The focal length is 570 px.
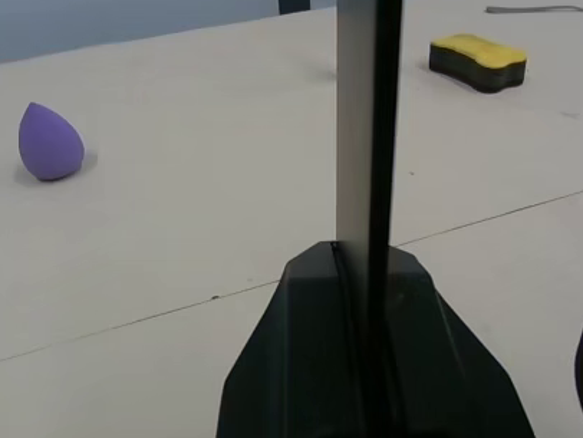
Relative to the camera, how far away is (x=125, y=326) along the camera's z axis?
0.726ft

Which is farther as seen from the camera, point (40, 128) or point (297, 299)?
point (40, 128)

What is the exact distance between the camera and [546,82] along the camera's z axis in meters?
0.375

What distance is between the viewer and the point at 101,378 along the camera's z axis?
201 millimetres

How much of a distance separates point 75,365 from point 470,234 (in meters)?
0.167

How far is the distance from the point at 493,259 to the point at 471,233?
1.9cm

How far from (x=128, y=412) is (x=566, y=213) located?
199mm

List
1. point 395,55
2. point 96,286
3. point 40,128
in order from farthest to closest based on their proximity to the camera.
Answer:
point 40,128 → point 96,286 → point 395,55

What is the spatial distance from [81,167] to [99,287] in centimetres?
12.1

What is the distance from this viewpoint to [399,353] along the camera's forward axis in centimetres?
6.4

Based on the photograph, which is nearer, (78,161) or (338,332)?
(338,332)

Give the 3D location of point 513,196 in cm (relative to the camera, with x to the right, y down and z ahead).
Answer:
(10.4, -1.1, 26.5)

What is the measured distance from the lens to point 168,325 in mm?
220

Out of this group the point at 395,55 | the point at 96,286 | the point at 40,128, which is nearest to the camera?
the point at 395,55

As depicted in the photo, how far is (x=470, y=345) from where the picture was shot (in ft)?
0.222

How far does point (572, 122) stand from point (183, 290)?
0.242 m

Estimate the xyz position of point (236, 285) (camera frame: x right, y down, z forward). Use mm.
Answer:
(-23, 27, 235)

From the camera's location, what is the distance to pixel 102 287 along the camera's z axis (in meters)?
0.242

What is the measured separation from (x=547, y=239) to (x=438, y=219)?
0.047 metres

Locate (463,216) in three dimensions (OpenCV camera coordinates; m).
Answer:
(0.078, -0.001, 0.256)

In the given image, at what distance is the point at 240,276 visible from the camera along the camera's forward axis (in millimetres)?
240

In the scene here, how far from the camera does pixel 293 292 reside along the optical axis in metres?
0.074

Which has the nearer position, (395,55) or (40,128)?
(395,55)
